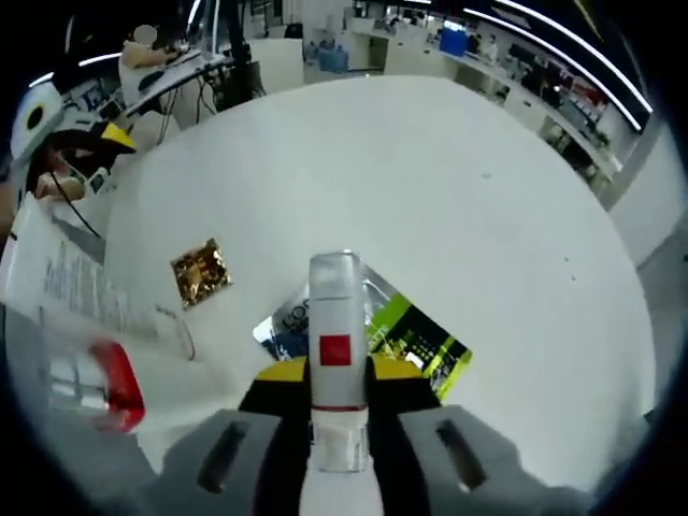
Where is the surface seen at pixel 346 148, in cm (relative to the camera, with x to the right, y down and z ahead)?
(0.7, -15.9, 30.6)

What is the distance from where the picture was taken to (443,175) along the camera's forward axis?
28.6 centimetres

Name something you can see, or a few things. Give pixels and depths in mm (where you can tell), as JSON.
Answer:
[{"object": "bottle", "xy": [335, 344], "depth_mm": 105}, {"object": "foil sachet", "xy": [370, 329]}]

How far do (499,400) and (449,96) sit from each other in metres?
0.737

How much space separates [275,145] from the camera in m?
0.311

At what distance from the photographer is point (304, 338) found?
0.576 feet

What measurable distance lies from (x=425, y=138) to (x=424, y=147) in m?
0.038

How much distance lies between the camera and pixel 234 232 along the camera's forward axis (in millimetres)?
228

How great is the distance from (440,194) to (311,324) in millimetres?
241

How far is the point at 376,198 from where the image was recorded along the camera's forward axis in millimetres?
257

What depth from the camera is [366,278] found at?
0.674 feet

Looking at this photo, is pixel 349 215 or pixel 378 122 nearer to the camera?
pixel 349 215

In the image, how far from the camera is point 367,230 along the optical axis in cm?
23.3

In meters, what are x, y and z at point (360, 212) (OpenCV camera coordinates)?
(0.021, -0.049, 0.245)

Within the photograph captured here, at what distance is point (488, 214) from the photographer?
0.256m

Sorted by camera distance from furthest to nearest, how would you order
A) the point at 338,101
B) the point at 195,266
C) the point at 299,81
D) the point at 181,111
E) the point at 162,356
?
the point at 299,81 > the point at 181,111 > the point at 338,101 > the point at 195,266 > the point at 162,356

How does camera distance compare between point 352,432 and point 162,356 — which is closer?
point 352,432

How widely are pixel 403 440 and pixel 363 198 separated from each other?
242 mm
